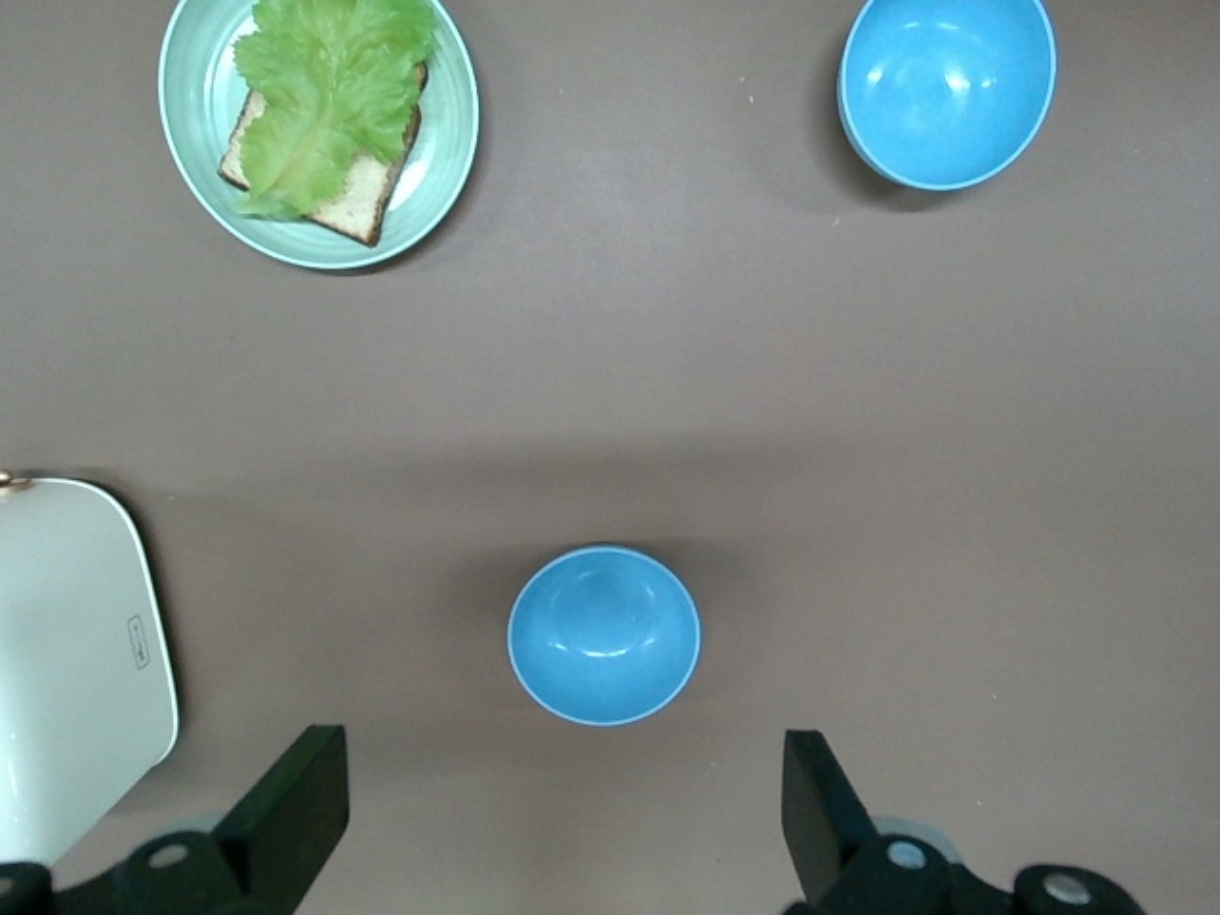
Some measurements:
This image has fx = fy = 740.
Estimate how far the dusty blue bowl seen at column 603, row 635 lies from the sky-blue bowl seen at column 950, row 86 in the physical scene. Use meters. Best guess: 0.454 metres.
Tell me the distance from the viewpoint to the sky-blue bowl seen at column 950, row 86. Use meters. Roughly 0.490 metres.
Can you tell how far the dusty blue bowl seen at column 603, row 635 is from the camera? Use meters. It's roughly 0.561 metres from the lens.
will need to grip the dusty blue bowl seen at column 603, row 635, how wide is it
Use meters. I'd say 0.135 metres.
